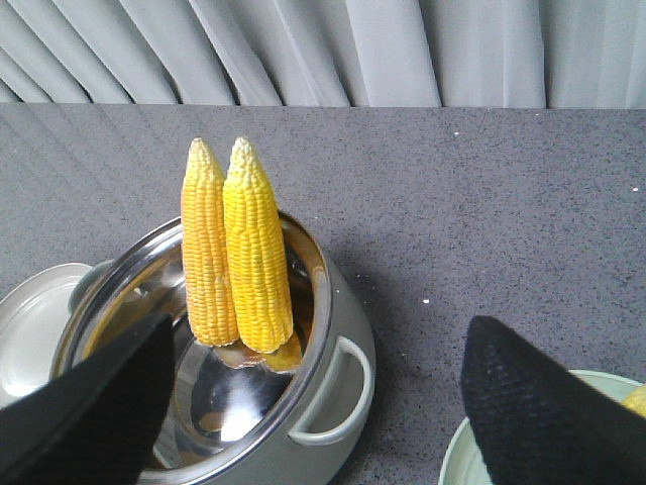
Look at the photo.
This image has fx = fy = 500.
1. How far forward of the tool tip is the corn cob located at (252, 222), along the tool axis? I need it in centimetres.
~24.8 cm
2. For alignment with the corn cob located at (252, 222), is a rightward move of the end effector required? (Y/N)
N
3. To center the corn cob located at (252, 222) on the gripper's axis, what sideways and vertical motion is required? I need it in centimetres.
5.0 cm left and 6.0 cm down
